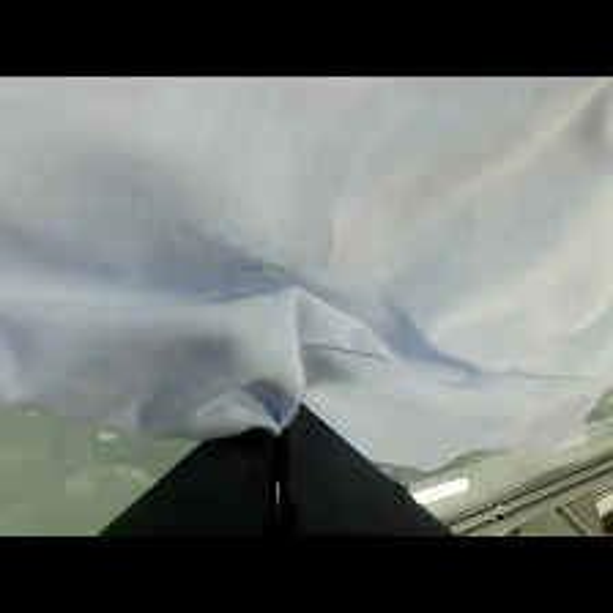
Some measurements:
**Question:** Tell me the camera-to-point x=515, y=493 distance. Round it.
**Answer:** 0.38 m

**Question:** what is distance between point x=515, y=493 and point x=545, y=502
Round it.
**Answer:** 0.04 m

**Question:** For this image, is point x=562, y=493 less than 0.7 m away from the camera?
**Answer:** Yes

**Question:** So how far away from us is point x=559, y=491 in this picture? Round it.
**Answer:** 0.40 m

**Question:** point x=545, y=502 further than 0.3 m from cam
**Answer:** Yes

